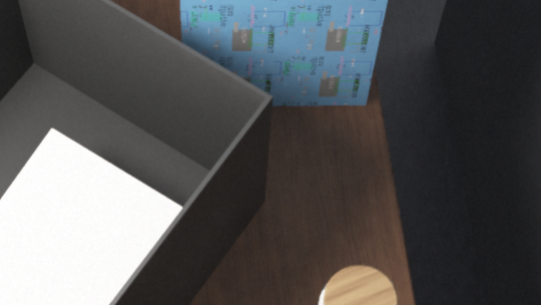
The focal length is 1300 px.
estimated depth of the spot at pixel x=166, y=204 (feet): 4.0
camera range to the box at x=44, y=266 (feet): 3.9
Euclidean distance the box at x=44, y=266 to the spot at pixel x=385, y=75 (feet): 3.4
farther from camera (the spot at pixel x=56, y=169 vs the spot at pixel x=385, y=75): spot at pixel x=385, y=75
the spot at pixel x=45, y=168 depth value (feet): 4.0
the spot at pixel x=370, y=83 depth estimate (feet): 4.5
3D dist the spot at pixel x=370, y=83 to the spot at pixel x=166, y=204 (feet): 0.9
